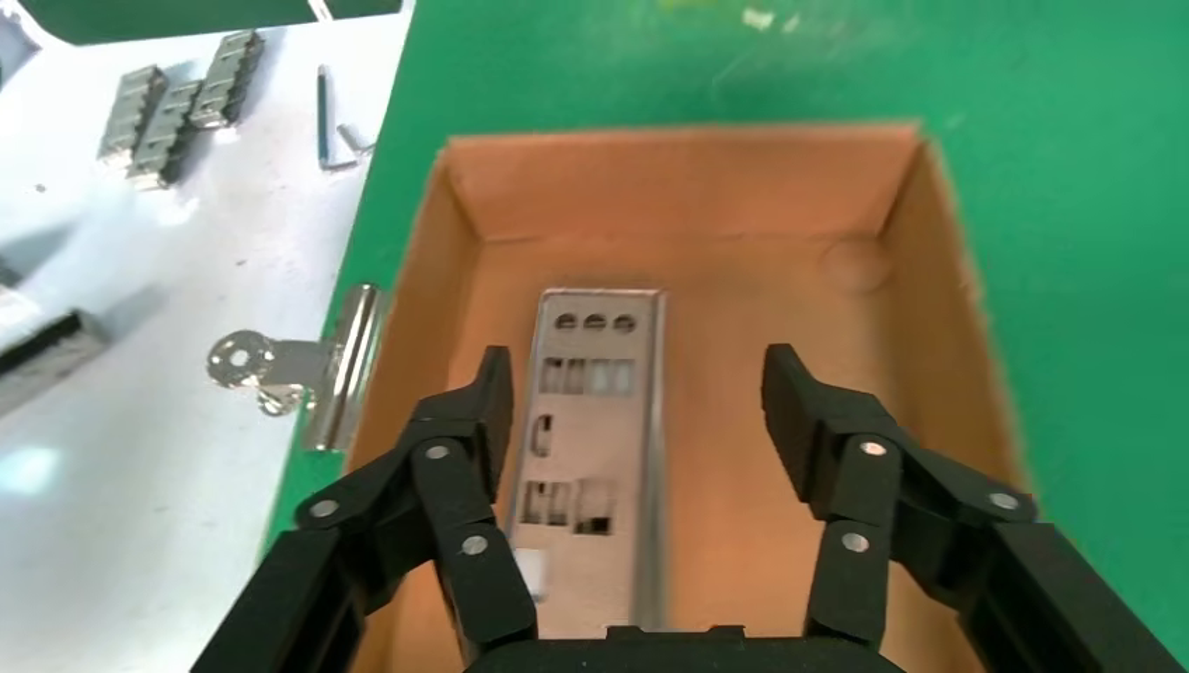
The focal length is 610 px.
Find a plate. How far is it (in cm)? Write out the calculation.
Location: (598, 422)
Edges: (517, 462), (663, 463)
Apparent size = √((663 − 517)² + (463 − 462)²) = 146 px
Physical size ≈ 5.0 cm
Distance = focal length × physical size / apparent size = 610 × 5.0 / 146 = 20.9 cm
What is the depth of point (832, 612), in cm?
7.9
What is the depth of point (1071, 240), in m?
0.239
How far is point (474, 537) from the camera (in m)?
0.093
